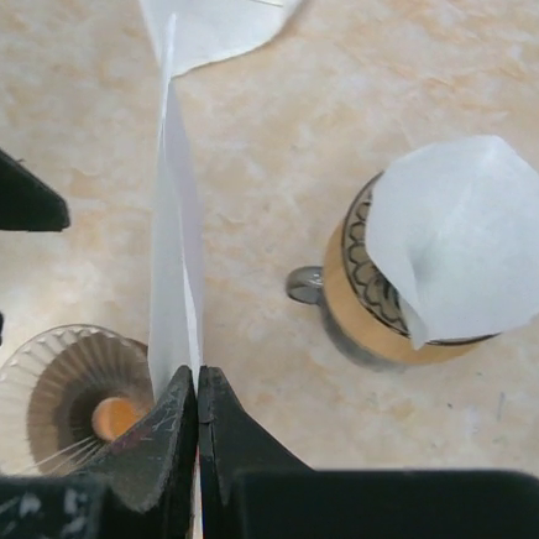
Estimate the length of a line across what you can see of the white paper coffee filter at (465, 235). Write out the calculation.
Physical size ≈ 10.3 cm
Edges: (423, 147), (510, 328)
Size in pixels = √((510 − 423)² + (328 − 147)²) = 201 px
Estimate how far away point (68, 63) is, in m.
0.540
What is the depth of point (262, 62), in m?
0.515
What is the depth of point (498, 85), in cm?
48.3
